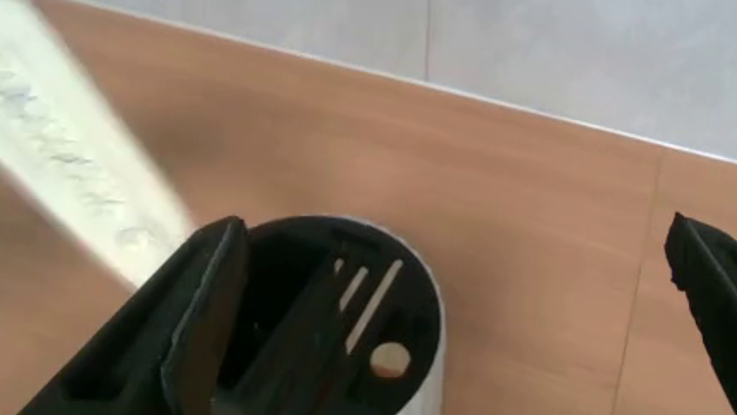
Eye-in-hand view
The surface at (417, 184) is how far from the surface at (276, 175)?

The actual distance between the surface at (276, 175) and the surface at (417, 184) is close to 0.169 metres.

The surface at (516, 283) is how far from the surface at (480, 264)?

The actual distance between the surface at (480, 264) and the surface at (516, 283) is close to 0.042 metres.

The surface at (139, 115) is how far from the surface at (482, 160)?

The actual distance between the surface at (482, 160) and the surface at (139, 115) is close to 0.462 metres.

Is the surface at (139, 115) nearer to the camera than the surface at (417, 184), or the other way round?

Between the surface at (417, 184) and the surface at (139, 115), the lens is nearest to the surface at (417, 184).

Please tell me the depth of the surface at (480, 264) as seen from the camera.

The camera sees the surface at (480, 264) at a depth of 0.567 metres.

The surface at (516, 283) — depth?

The picture puts the surface at (516, 283) at a depth of 0.547 metres.

